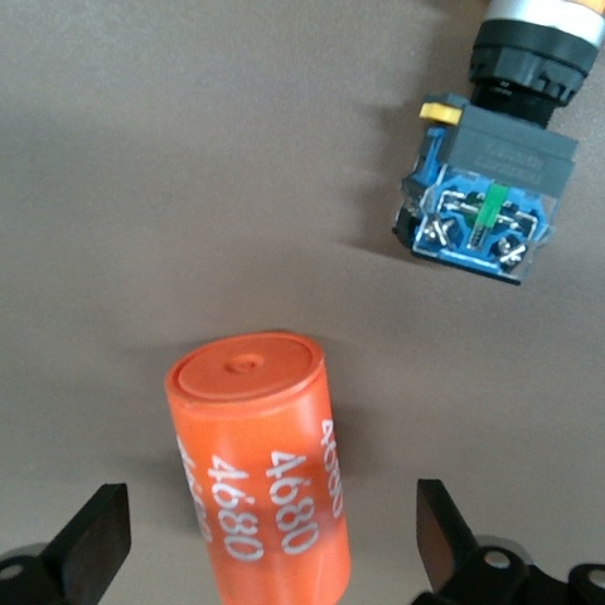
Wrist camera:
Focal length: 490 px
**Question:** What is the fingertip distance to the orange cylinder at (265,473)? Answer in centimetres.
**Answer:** roughly 4.0 centimeters

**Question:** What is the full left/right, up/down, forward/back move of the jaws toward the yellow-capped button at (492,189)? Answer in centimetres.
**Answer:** 5.8 centimeters to the right, 9.6 centimeters up, 3.1 centimeters back

